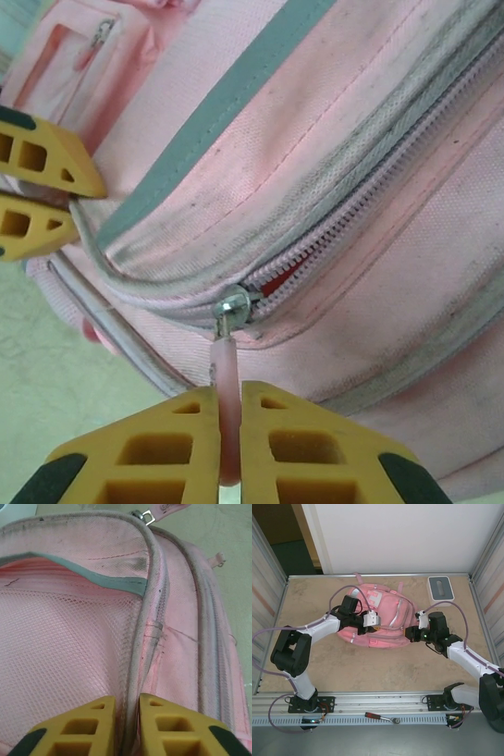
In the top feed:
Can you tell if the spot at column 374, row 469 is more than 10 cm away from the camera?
no
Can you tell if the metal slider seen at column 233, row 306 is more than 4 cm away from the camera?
yes
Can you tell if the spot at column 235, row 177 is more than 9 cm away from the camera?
yes
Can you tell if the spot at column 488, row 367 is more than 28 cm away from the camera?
no
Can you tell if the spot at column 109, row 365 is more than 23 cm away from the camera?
yes
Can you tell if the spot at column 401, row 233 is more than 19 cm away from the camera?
no
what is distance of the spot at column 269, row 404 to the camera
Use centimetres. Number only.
8.3
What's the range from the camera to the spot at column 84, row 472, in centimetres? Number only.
5.9
